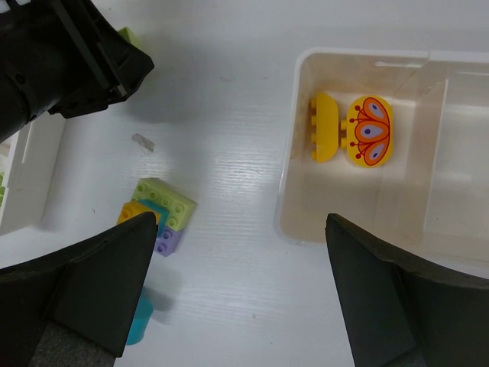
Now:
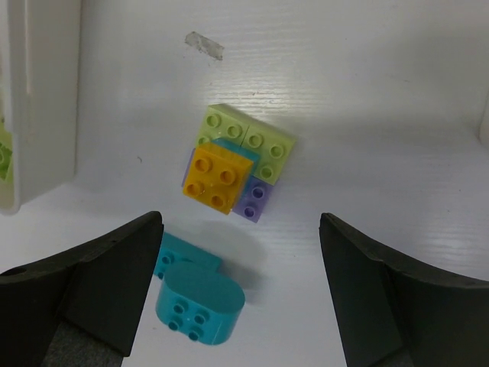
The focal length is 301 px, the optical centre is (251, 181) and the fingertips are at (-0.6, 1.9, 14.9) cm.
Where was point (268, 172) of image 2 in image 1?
[172, 222]
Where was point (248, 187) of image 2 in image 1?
[160, 232]
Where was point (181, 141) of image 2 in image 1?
[121, 199]
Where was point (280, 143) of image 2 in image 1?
[181, 204]
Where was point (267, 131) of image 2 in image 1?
[174, 197]
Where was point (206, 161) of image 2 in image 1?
[128, 212]
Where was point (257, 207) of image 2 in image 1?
[166, 246]
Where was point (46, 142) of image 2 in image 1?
[27, 194]
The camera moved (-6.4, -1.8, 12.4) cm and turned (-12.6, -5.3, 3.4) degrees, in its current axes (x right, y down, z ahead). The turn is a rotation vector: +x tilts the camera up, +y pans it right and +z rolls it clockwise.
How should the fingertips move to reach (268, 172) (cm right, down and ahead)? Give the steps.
In image 1: (172, 222)
Lens distortion: small
Corrected for the turn = (172, 222) rotated by (12.6, 5.3, -3.4) degrees = (202, 159)
Parallax in x = 202 − 268 = -66 px
Pixels from centre = 202 − 251 = -49 px
Depth = (focal length × move right − pixels from centre × move ahead) ÷ parallax = (301 × (-6.4) − (-49) × 12.4) ÷ (-66) = (-1926.4 − (-607.6)) ÷ (-66) = -1318.8 ÷ (-66) = 20.0 cm
Right of the camera = (x − centre x) × depth ÷ focal length = (268 − 251) × 20.0 ÷ 301 = 1.1 cm
Down from the camera = (y − centre y) × depth ÷ focal length = (172 − 181) × 20.0 ÷ 301 = -0.6 cm
From the fingertips = (right, down, depth) − fingertips = (1.1, -0.6, 20.0) − (-0.6, 1.9, 14.9) = (1.7, -2.5, 5.1) cm
Between the fingers? no
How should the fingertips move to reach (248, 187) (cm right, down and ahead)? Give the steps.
In image 1: (160, 232)
Lens distortion: small
Corrected for the turn = (160, 232) rotated by (12.6, 5.3, -3.4) degrees = (192, 169)
Parallax in x = 192 − 248 = -56 px
Pixels from centre = 192 − 251 = -59 px
Depth = (focal length × move right − pixels from centre × move ahead) ÷ parallax = (301 × (-6.4) − (-59) × 12.4) ÷ (-56) = (-1926.4 − (-731.6)) ÷ (-56) = -1194.8 ÷ (-56) = 21.3 cm
Right of the camera = (x − centre x) × depth ÷ focal length = (248 − 251) × 21.3 ÷ 301 = -0.2 cm
Down from the camera = (y − centre y) × depth ÷ focal length = (187 − 181) × 21.3 ÷ 301 = 0.4 cm
From the fingertips = (right, down, depth) − fingertips = (-0.2, 0.4, 21.3) − (-0.6, 1.9, 14.9) = (0.4, -1.5, 6.4) cm
Between the fingers? no
